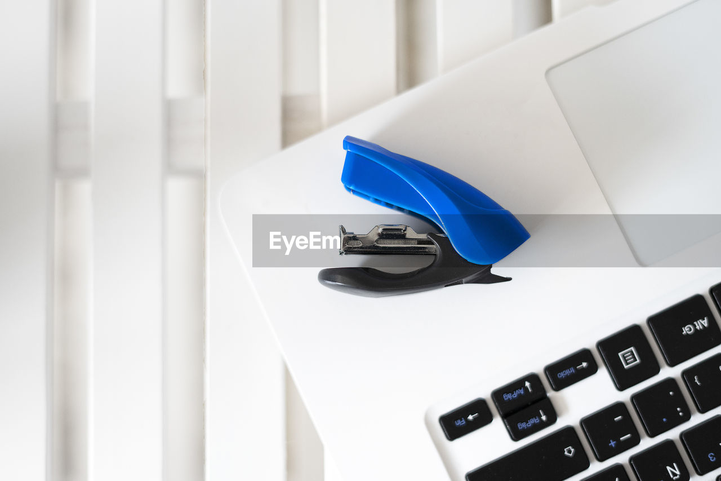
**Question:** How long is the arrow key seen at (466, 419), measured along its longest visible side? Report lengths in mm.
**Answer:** 17 mm

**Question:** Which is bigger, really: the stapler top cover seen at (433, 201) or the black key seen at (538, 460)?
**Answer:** the stapler top cover

